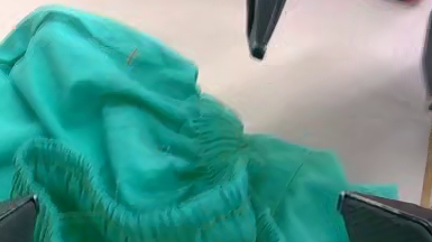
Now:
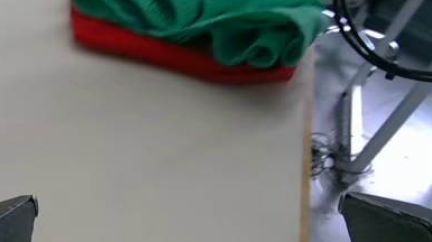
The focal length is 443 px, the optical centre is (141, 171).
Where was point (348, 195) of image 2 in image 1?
on the gripper
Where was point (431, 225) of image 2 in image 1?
on the gripper
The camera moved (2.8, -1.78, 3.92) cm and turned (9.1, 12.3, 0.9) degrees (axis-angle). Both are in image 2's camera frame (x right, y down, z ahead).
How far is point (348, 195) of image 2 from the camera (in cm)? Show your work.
In image 1: it moves with the camera, so can't triangulate
Depth ≈ 9.9 cm
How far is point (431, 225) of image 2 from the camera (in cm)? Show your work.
In image 1: it moves with the camera, so can't triangulate
Depth ≈ 7.2 cm
